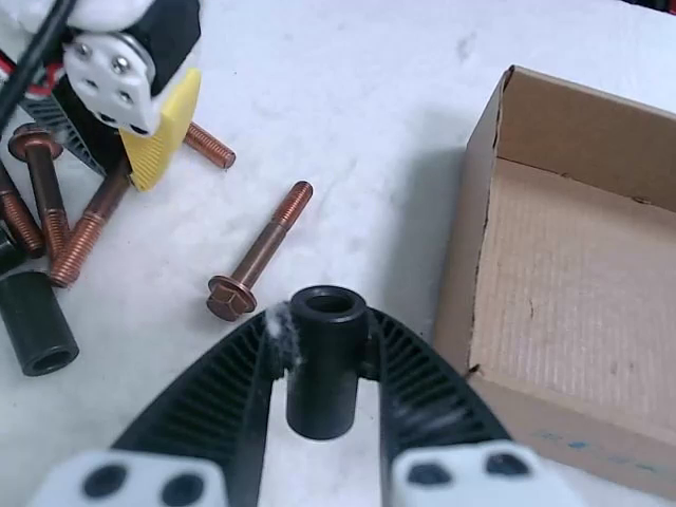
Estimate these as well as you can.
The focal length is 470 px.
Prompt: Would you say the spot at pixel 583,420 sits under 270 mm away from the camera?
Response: Yes.

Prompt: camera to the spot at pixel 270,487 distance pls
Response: About 161 mm.

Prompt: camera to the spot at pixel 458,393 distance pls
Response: About 98 mm.

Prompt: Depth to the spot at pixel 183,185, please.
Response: About 227 mm.

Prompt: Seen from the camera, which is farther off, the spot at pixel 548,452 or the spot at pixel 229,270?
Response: The spot at pixel 229,270.

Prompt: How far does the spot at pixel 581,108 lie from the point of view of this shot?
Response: About 215 mm.

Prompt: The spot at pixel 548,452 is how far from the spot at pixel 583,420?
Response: About 31 mm.

